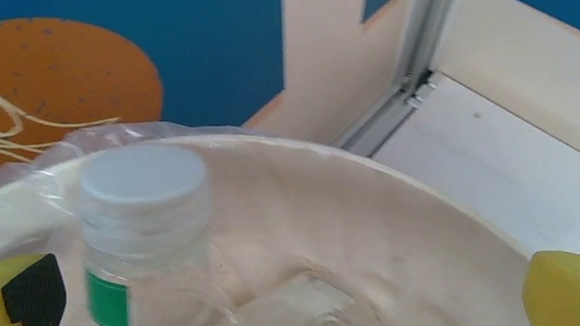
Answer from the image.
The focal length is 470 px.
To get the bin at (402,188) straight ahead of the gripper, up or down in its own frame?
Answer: Down
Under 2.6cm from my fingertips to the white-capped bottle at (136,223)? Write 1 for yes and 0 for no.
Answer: 0
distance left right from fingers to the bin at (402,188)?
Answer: Right: 3.9cm
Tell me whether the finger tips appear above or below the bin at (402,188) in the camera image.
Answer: Below
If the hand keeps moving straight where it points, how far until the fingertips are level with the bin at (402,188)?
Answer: 6.4cm
